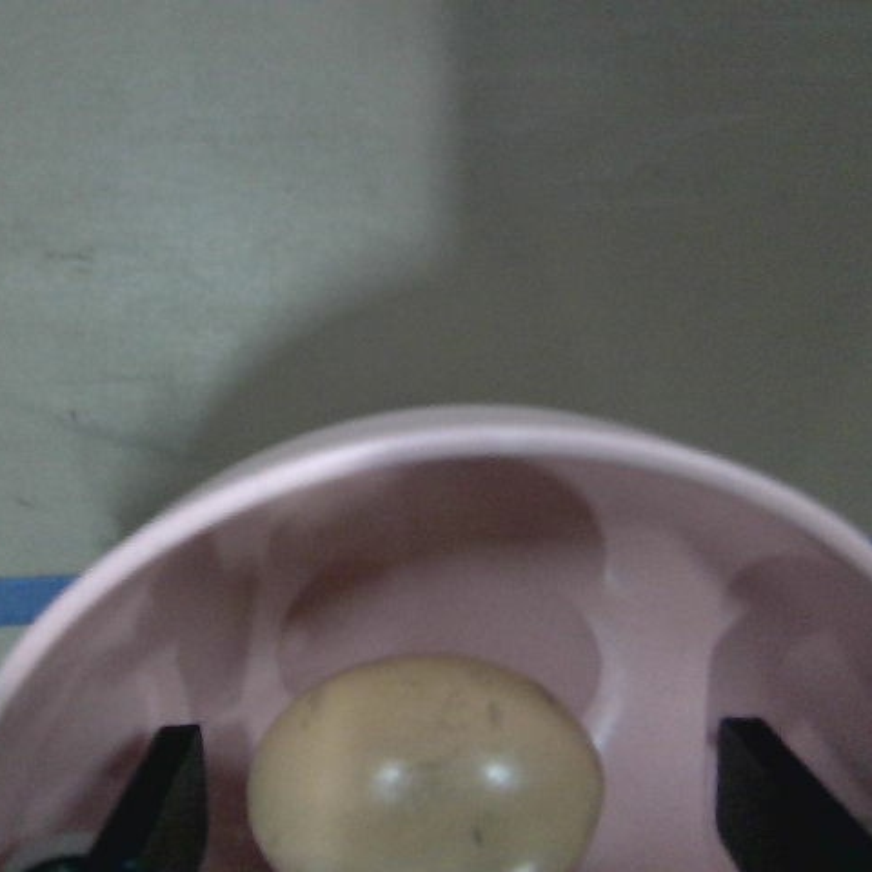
The gripper needs to line up with the egg; what side-to-side move does that take? Answer: left 0.9cm
